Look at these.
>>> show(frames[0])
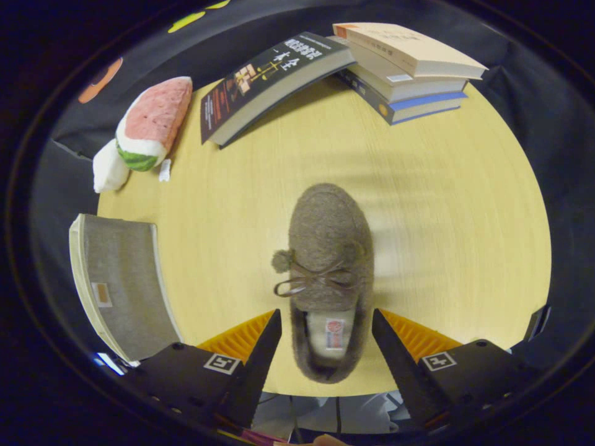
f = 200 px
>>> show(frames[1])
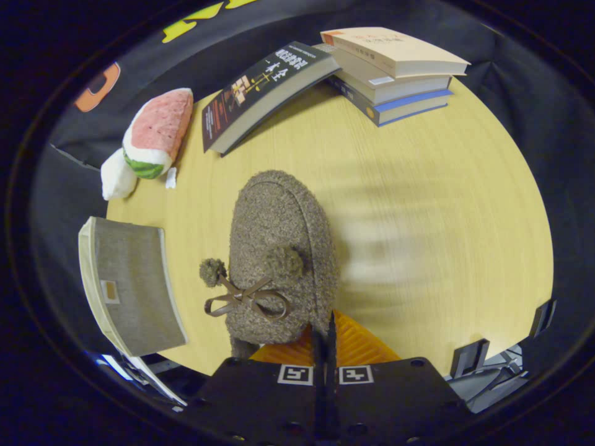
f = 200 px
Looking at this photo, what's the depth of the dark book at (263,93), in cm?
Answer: 23.3
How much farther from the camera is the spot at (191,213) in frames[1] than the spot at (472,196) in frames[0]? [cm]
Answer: 14.2
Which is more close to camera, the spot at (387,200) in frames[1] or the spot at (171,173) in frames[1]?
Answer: spot at (387,200) in frames[1]
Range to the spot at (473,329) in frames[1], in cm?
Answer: 14.2
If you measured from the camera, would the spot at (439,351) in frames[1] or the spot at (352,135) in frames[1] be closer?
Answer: spot at (439,351) in frames[1]
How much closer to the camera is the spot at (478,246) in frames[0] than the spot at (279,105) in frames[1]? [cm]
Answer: 8.6
